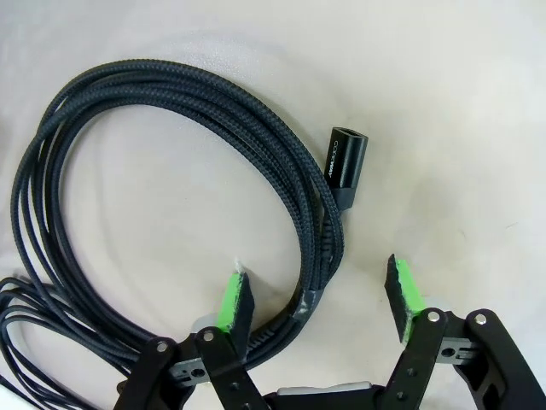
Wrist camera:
- What's the depth to the black plug at (348, 160)?
[1] 6.2 centimetres
[2] 11.8 centimetres
[3] 3.2 centimetres
- 2
- I'm trying to tell which is farther from the camera, the spot at (159, 214) or the spot at (66, 110).
[1] the spot at (159, 214)
[2] the spot at (66, 110)
- 1
- How far apart, point to point, are the spot at (287, 219) and the spot at (287, 237)?
- 0.9 centimetres.
- How far into the scene is the spot at (432, 349), counting from the camera?
[1] 7.9 centimetres
[2] 3.7 centimetres
- 1
